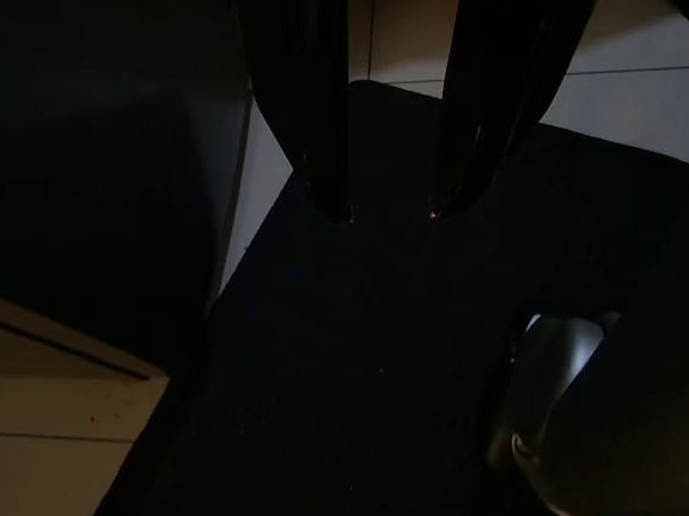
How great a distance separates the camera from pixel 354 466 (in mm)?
478

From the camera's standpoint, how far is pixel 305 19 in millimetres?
63

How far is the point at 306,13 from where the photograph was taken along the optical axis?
0.063 metres

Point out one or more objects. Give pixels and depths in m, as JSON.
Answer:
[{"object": "black mat", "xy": [363, 369], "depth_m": 0.527}]

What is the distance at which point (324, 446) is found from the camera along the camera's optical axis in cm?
49.1

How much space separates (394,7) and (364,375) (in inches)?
24.97

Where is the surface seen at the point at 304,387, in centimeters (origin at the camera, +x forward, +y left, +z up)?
(52.3, 4.3, -14.0)

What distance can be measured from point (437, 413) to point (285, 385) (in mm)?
163

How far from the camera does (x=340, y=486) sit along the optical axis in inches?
18.48

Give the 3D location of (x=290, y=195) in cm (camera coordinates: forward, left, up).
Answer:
(65.0, 7.2, 8.4)

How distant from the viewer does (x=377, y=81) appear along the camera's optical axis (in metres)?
0.756

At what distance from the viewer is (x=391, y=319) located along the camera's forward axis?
0.552 m

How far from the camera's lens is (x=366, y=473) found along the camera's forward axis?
1.553 ft
